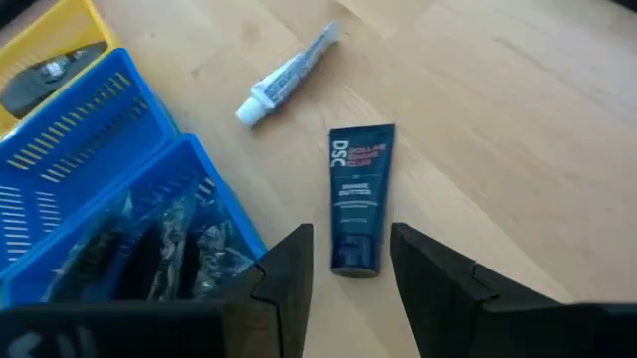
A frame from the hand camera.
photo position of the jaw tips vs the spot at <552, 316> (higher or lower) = higher
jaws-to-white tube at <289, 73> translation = 3 cm to the left, 5 cm up and 15 cm forward
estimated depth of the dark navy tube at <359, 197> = 19 cm
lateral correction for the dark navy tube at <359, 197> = right
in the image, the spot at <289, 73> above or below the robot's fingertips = above
